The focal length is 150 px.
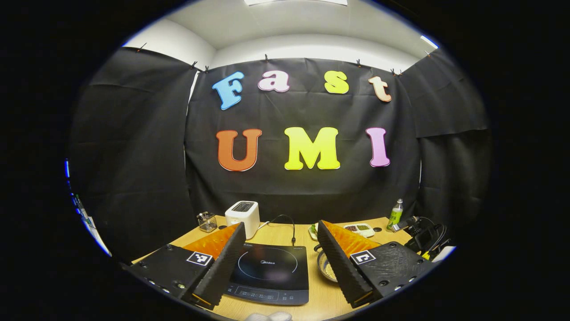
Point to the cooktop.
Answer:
(266, 272)

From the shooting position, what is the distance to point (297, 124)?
0.810 m

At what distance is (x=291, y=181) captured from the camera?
806 millimetres

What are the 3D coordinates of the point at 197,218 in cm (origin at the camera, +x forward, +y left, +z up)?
(53.4, 41.2, -30.1)

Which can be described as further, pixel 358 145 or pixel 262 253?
pixel 358 145

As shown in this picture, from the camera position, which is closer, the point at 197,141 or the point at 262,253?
the point at 262,253

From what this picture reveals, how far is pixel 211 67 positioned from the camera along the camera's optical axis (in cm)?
86.3

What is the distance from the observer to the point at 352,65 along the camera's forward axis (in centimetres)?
78.5

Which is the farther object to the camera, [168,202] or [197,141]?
[197,141]

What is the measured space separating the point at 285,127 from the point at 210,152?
49.9 centimetres

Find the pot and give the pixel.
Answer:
(323, 266)

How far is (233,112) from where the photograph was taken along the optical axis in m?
0.814

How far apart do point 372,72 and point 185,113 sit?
146.2cm

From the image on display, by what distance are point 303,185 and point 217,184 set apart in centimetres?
53.0

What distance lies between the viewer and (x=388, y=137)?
0.753m

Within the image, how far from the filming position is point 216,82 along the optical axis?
805mm

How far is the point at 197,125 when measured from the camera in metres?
0.809

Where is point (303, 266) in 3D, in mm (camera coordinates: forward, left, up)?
(334, -62, -376)

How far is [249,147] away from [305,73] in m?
0.699
